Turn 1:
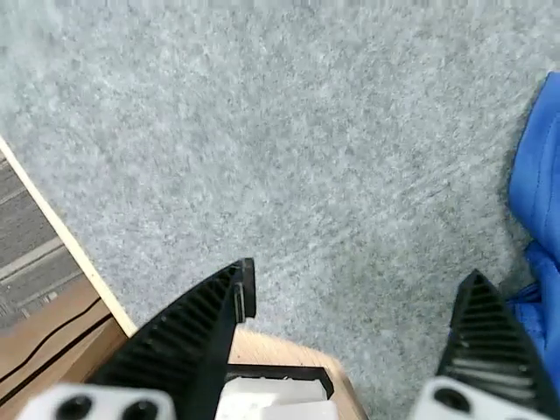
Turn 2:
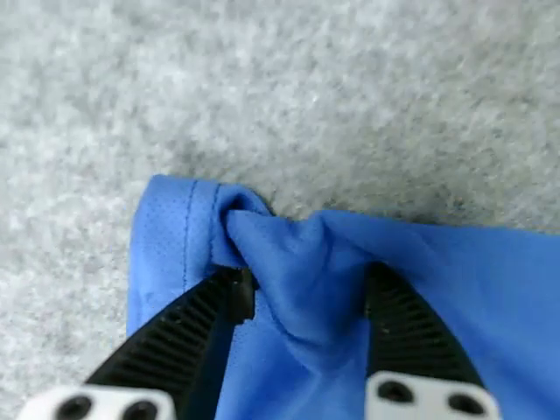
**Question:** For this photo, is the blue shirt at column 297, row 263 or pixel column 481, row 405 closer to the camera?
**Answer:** pixel column 481, row 405

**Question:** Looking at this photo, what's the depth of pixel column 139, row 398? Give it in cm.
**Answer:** 7.3

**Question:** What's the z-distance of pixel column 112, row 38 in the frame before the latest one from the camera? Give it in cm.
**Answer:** 19.1

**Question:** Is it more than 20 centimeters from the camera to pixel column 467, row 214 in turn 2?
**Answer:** No.

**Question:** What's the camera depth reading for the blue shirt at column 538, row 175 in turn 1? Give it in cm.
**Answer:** 19.4

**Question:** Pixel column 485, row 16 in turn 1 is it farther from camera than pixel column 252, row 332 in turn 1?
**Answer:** No.

